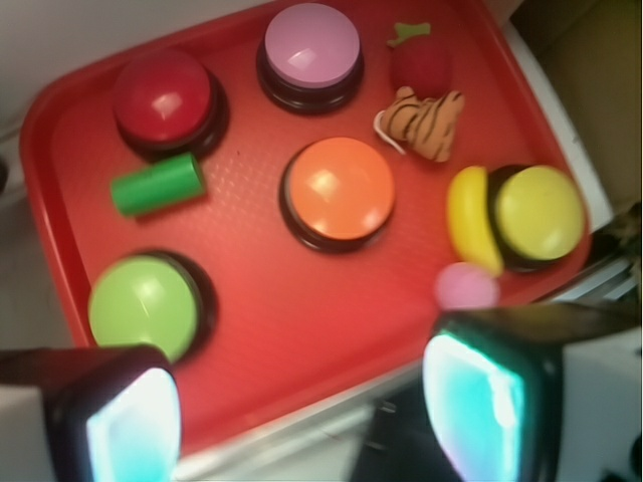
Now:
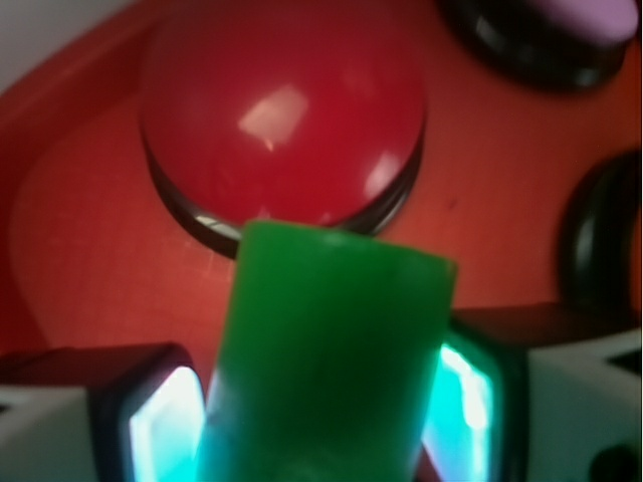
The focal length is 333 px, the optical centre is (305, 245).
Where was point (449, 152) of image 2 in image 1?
[258, 132]
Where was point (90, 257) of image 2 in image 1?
[97, 149]
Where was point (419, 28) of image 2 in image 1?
[258, 76]
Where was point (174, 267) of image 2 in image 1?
[129, 158]
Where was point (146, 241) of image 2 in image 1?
[121, 146]
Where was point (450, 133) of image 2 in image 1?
[261, 124]
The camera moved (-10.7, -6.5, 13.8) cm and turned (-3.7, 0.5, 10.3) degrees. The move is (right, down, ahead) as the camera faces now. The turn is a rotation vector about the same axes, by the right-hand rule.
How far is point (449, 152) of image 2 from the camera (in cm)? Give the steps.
Same point in image 1: (258, 132)
Lens distortion: small
Without the rotation = (258, 132) rotated by (3.7, -0.5, -10.3) degrees = (232, 118)
Disparity in x = 232 − 449 = -217 px
Pixels from centre = 232 − 305 = -73 px
Depth = (focal length × move right − pixels from centre × move ahead) ÷ disparity = (333 × (-10.7) − (-73) × 13.8) ÷ (-217) = (-3563.1 − (-1007.4)) ÷ (-217) = -2555.7 ÷ (-217) = 11.8 cm
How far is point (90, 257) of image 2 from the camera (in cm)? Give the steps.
Same point in image 1: (97, 149)
Lens distortion: too large to triangulate
Estimated depth ≈ 10.8 cm
